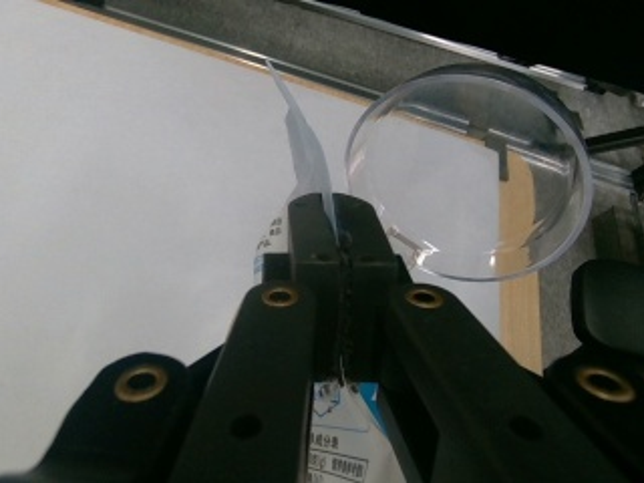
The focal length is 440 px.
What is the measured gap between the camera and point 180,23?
4.007 feet

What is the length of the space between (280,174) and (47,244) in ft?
0.51

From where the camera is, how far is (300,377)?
2.34 inches

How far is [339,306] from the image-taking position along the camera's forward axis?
8.9 cm

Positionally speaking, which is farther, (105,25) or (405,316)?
(105,25)

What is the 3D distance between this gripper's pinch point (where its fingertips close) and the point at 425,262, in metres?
0.08

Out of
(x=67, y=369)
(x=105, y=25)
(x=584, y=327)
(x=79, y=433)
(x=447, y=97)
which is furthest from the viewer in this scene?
(x=584, y=327)

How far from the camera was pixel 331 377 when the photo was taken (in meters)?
0.09

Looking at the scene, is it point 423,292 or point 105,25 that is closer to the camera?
point 423,292

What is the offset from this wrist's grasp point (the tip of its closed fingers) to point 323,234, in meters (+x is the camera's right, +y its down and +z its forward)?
(-0.003, -0.004, -0.014)

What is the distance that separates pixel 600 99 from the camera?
1580 millimetres

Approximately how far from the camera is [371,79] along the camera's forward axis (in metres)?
1.31

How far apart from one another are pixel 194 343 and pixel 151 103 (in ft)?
0.59

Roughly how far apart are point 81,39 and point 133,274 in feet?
0.65

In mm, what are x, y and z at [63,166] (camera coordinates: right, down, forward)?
(-168, -49, 273)

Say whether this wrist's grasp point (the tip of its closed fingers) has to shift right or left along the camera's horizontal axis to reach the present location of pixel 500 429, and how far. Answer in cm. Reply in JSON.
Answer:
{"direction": "right", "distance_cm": 1.7}

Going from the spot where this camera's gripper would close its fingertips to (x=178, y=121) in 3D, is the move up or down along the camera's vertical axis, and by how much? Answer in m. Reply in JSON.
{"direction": "up", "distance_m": 0.089}

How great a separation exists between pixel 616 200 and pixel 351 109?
4.485 ft

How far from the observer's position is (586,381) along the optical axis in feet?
0.21

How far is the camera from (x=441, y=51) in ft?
4.77

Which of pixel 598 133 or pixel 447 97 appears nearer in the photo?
pixel 447 97

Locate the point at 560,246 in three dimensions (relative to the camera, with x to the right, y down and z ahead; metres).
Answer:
(0.076, 0.002, 0.143)

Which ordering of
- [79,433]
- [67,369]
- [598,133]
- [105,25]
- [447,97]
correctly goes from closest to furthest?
[79,433], [447,97], [67,369], [105,25], [598,133]

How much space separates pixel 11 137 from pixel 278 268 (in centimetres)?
27.1

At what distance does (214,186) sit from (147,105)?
8.2 cm

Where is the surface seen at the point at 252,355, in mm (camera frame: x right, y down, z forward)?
(-10, 16, 63)

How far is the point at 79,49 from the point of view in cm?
31.6
